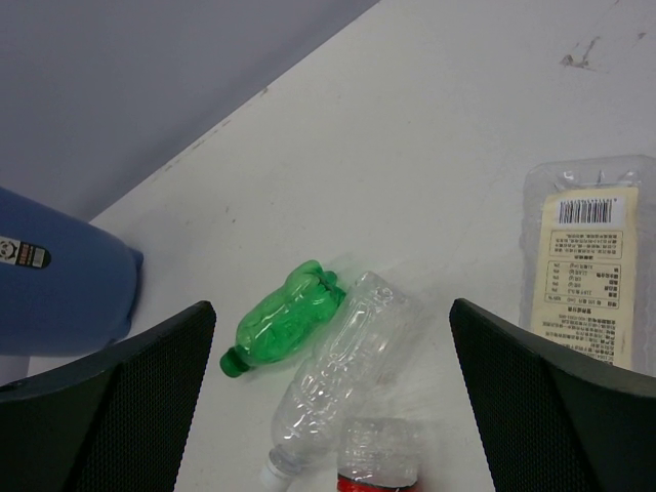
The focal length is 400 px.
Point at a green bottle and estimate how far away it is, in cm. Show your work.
Position in the image: (279, 325)
Edges: (228, 374), (335, 272)
Size in the image = sqrt((335 - 228)**2 + (374 - 272)**2) = 148 px
True size ~ 15.8 cm
Depth = focal length * true size / size in the image = 400 * 15.8 / 148 = 42.7 cm
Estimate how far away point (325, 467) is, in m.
0.373
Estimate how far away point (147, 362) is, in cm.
9.6
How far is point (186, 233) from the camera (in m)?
0.615
